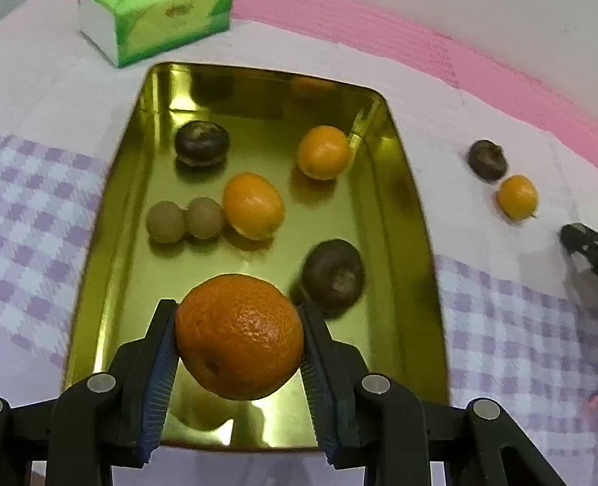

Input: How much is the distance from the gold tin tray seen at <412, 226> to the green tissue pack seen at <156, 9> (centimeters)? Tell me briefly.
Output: About 27.3 centimetres, straight-line.
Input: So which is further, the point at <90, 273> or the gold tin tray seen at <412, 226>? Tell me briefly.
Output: The gold tin tray seen at <412, 226> is the farther one.
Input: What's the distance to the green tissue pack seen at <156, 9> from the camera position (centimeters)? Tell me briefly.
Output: The depth is 27.0 centimetres.
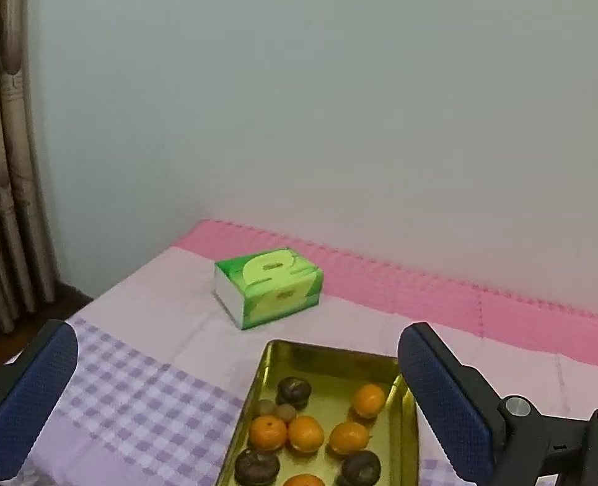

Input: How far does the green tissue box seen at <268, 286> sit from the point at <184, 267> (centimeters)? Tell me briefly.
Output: The distance is about 19.4 centimetres.
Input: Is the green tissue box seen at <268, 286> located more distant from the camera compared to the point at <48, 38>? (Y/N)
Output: N
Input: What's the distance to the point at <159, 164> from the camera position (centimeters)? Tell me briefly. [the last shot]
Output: That's 81.2 centimetres.
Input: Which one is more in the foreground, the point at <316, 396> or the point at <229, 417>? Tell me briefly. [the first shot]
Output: The point at <316, 396> is nearer the lens.
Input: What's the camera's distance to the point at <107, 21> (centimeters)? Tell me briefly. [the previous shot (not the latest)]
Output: It's roughly 26.0 centimetres from the lens.
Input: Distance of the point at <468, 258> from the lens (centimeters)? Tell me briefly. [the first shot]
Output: It's about 27.5 centimetres away.
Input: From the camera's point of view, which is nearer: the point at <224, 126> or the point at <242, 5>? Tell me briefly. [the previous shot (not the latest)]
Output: The point at <224, 126> is closer to the camera.
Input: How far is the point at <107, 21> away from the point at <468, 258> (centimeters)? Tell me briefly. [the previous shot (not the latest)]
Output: Roughly 35.8 centimetres.
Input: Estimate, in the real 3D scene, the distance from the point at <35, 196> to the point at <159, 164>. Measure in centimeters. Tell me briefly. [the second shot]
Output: Best guess: 54.6 centimetres.
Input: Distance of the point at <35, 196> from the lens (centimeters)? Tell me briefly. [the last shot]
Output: Roughly 99.4 centimetres from the viewpoint.
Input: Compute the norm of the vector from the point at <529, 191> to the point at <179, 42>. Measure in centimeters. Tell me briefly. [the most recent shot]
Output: They're about 71.9 centimetres apart.
